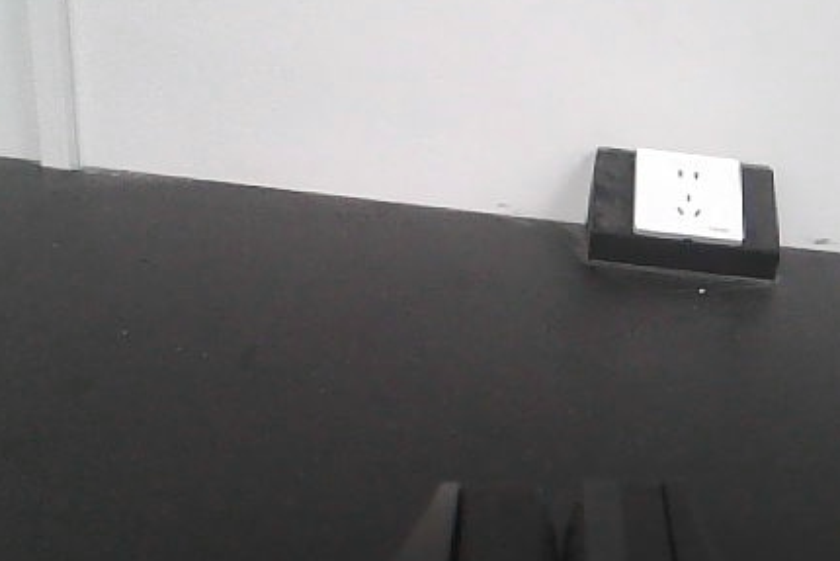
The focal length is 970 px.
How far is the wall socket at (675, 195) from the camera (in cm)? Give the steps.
Physical span ≈ 8.8 cm
Opposite edges: (633, 190), (744, 203)
Span in pixels = sqrt((744 - 633)^2 + (203 - 190)^2) = 112 px
Distance from the camera = focal length * physical span / span in pixels = 970 * 8.8 / 112 = 76.2 cm
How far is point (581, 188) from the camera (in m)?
0.808
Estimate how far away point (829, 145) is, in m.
0.794
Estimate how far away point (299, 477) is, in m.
0.425
